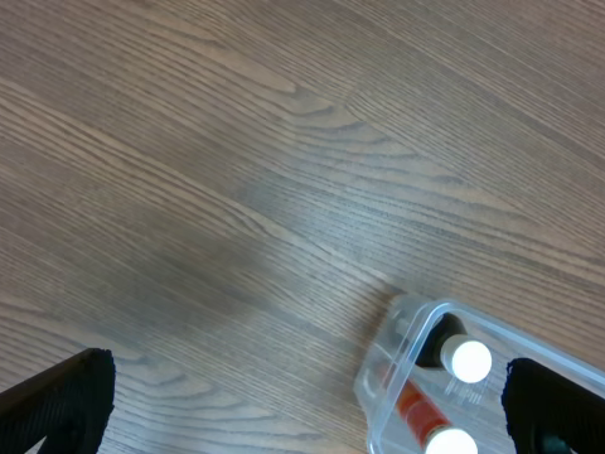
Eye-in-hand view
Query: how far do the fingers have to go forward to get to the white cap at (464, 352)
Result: 14.8 centimeters
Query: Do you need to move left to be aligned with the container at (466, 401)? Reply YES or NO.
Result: NO
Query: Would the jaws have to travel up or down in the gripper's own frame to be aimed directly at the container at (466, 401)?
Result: down
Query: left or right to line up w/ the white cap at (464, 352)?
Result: right
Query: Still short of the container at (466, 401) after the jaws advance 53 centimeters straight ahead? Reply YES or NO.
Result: NO
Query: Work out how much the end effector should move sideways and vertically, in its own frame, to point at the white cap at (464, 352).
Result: right by 11.0 centimeters / down by 13.2 centimeters
